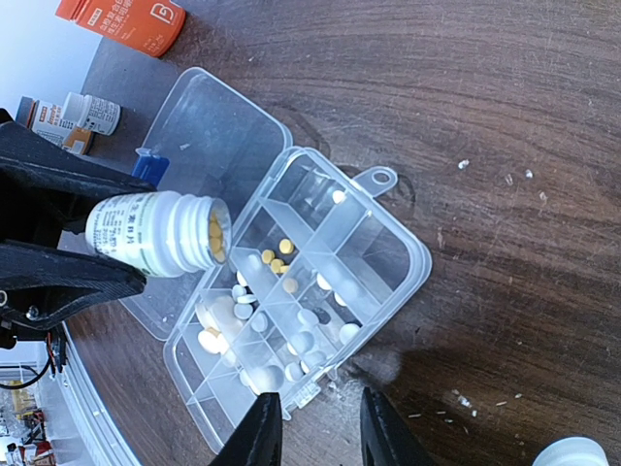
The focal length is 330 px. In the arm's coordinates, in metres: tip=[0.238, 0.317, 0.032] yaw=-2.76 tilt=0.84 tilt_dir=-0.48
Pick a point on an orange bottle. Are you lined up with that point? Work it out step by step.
Orange bottle: at (147, 26)
Spot straight below the gripper: (354, 390)
Error right in the image ≈ -0.150 m
Error up in the image ≈ 0.238 m
Image right, in the arm's axes = (cos(yaw), sin(yaw)) = (cos(-2.76), sin(-2.76)) = (-0.928, -0.372)
Image up, in the arm's axes = (-sin(yaw), cos(yaw)) = (0.372, -0.928)
Move = error right × image right + error up × image up = -0.150 × (-0.928, -0.372) + 0.238 × (0.372, -0.928) = (0.228, -0.165) m
Target = tip + move = (0.238, 0.317) + (0.228, -0.165) = (0.466, 0.152) m
Distance to move = √(0.228² + (-0.165)²) = 0.281 m
Lined up (within 0.02 m)? 0.281 ≥ 0.02, so no
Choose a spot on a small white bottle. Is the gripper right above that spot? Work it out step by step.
Small white bottle: at (93, 114)
Spot straight below the gripper: (354, 390)
Error right in the image ≈ -0.251 m
Error up in the image ≈ 0.199 m
Image right, in the arm's axes = (cos(yaw), sin(yaw)) = (cos(-2.76), sin(-2.76)) = (-0.928, -0.372)
Image up, in the arm's axes = (-sin(yaw), cos(yaw)) = (0.372, -0.928)
Move = error right × image right + error up × image up = -0.251 × (-0.928, -0.372) + 0.199 × (0.372, -0.928) = (0.307, -0.091) m
Target = tip + move = (0.238, 0.317) + (0.307, -0.091) = (0.545, 0.226) m
Distance to move = √(0.307² + (-0.091)²) = 0.320 m
Lined up (within 0.02 m)? 0.320 ≥ 0.02, so no
